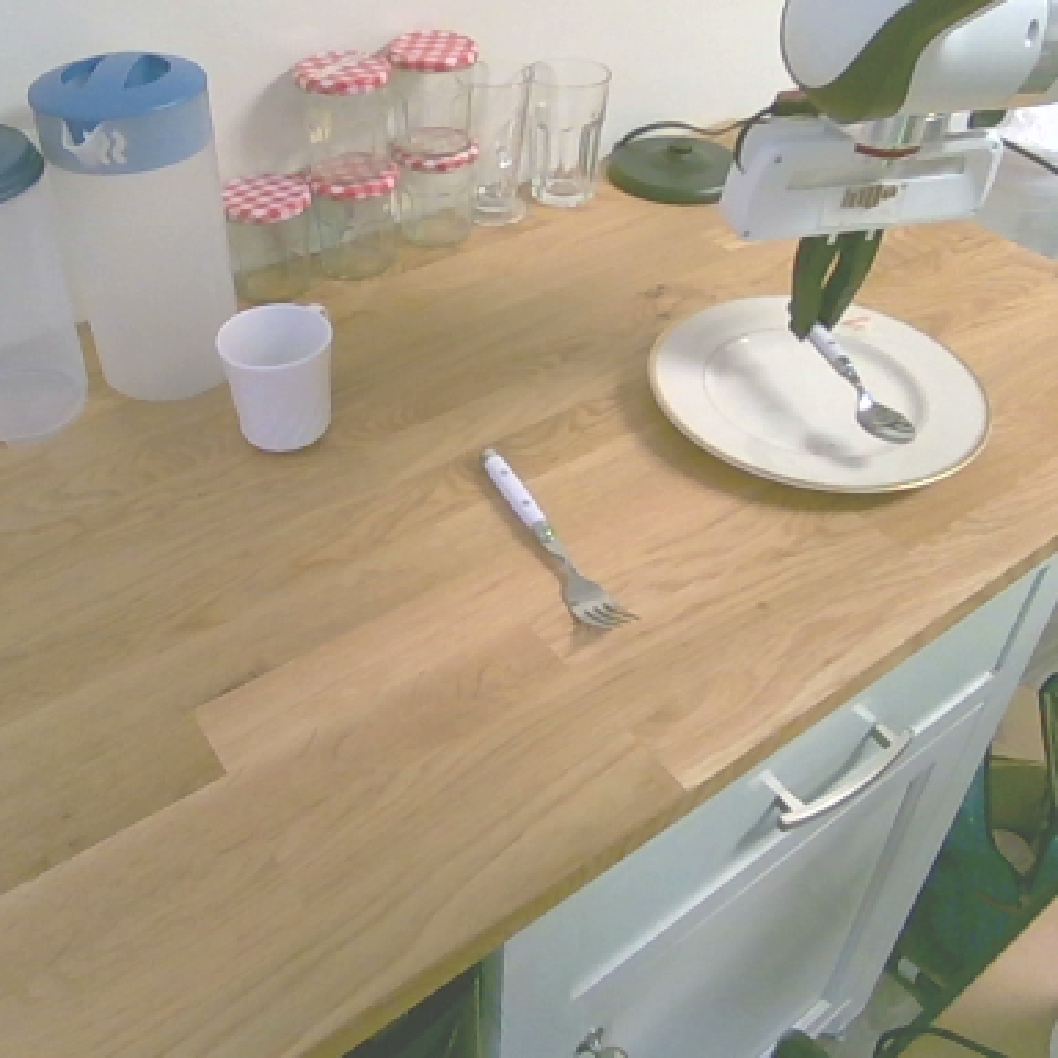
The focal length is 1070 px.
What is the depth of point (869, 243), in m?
0.775
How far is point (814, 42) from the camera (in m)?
0.561
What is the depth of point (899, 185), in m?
0.739
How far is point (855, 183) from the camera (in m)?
0.728
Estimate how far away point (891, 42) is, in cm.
52.5
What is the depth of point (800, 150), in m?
0.700
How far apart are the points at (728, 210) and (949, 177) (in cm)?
16.1
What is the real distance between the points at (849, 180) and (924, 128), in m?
0.060
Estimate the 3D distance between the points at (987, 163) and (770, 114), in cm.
17.4
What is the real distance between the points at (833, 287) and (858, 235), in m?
0.048
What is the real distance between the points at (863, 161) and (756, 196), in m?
0.074
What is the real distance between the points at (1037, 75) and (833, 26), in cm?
11.7
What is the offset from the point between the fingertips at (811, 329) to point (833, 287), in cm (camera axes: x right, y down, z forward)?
0.7, -2.9, -2.7
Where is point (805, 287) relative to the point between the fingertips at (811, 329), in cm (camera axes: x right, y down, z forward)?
-1.6, -2.8, -3.4
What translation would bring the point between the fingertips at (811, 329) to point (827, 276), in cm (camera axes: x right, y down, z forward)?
-0.3, -3.5, -4.4
